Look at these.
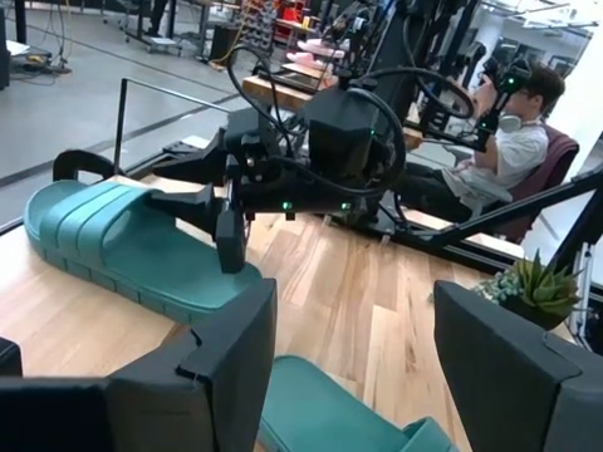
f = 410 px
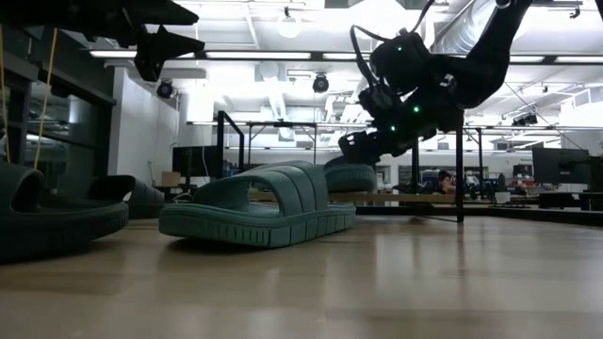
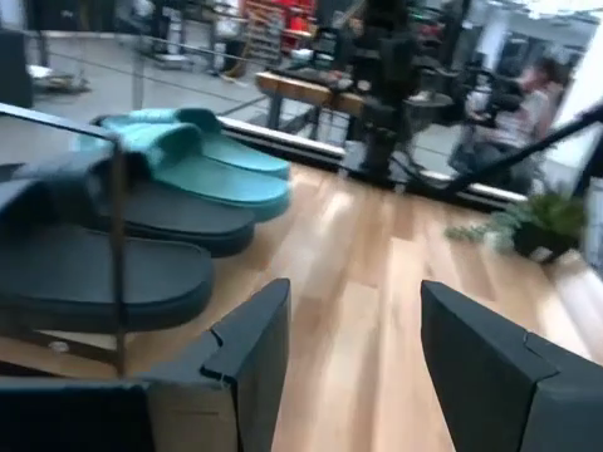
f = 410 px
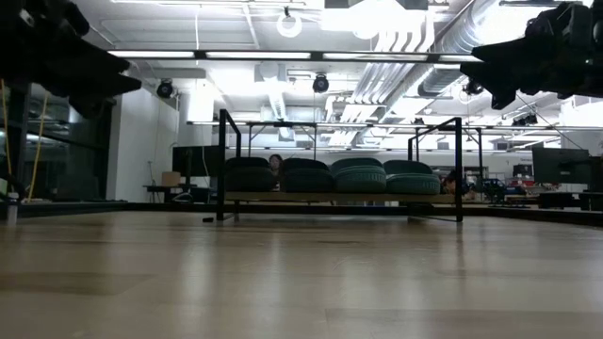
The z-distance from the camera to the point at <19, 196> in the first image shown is 2.16m.
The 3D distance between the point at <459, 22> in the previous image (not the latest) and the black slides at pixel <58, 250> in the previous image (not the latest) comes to 0.56m.
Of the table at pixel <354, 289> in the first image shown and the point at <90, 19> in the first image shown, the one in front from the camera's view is the table at pixel <354, 289> in the first image shown.
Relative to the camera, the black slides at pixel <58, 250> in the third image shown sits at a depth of 0.30m.
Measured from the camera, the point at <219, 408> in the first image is 0.07m away.
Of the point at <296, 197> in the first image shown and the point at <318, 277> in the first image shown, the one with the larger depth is the point at <318, 277> in the first image shown.
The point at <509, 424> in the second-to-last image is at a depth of 0.06m.
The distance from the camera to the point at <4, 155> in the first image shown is 2.48m.
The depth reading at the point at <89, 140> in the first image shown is 2.95m.
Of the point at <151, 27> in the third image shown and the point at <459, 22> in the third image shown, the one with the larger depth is the point at <151, 27> in the third image shown.
